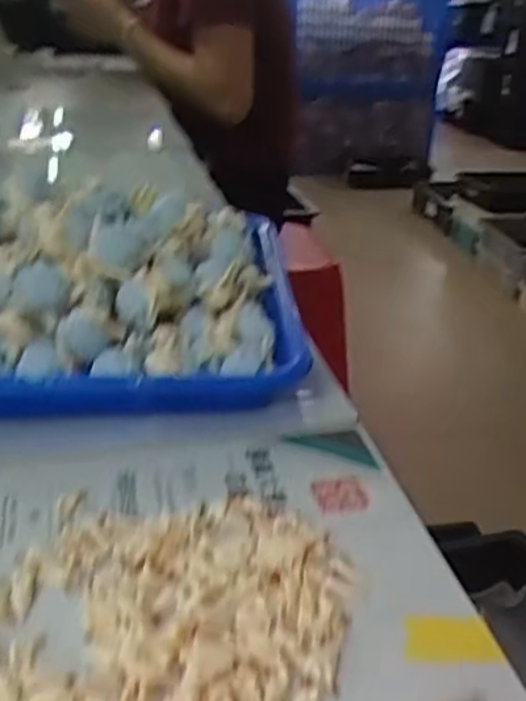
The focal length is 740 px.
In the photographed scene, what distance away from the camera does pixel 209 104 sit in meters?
1.345

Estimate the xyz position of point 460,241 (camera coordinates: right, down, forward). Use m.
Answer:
(0.754, -0.405, 2.847)

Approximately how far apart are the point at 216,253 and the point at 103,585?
0.712 ft

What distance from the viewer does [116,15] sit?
132.7 cm

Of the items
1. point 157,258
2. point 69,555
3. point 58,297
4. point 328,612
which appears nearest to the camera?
point 328,612

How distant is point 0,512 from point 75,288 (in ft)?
0.401

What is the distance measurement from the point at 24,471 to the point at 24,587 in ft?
0.240

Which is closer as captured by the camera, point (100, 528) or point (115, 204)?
point (100, 528)

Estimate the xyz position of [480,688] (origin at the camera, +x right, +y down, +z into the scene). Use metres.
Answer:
(0.070, 0.110, 0.222)

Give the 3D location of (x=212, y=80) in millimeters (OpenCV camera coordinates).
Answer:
(-76, -419, 1270)

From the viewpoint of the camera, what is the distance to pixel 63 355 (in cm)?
35.5

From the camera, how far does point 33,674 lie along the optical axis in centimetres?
22.7

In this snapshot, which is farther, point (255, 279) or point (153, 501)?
point (255, 279)

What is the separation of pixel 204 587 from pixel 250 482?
7.1cm

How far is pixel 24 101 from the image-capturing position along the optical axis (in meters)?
1.253

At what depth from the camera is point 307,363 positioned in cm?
35.7

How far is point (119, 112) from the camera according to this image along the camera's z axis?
1.130m

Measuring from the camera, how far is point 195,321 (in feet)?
1.299

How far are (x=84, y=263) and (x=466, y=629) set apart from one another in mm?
253

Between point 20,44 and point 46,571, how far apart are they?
151.1 centimetres

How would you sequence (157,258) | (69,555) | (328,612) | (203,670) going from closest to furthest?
1. (203,670)
2. (328,612)
3. (69,555)
4. (157,258)

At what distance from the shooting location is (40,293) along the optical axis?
0.369 m

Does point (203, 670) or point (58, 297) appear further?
point (58, 297)
